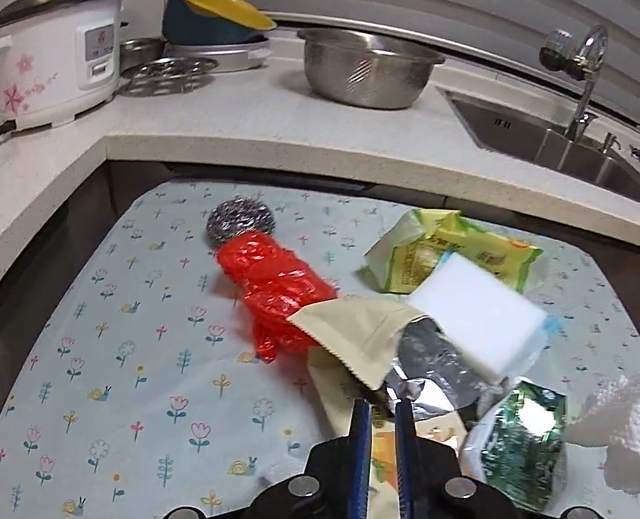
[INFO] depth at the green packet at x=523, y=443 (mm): 232
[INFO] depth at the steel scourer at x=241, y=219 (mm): 424
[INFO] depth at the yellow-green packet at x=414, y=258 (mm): 380
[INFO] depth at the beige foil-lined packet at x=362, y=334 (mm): 240
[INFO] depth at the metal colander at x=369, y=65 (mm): 597
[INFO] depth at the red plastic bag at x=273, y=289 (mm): 302
